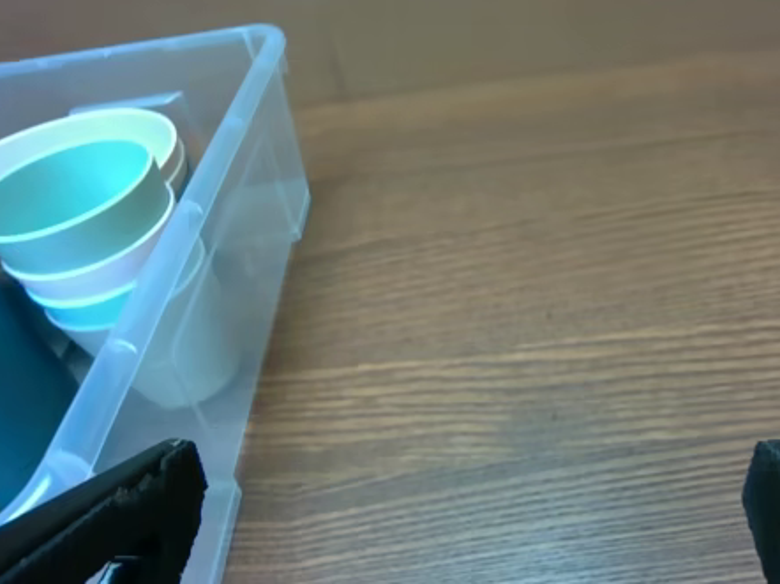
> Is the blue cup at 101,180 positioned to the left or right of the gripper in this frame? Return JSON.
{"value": "left"}
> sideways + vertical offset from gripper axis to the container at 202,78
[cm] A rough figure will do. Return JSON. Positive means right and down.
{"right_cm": -20, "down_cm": -2}
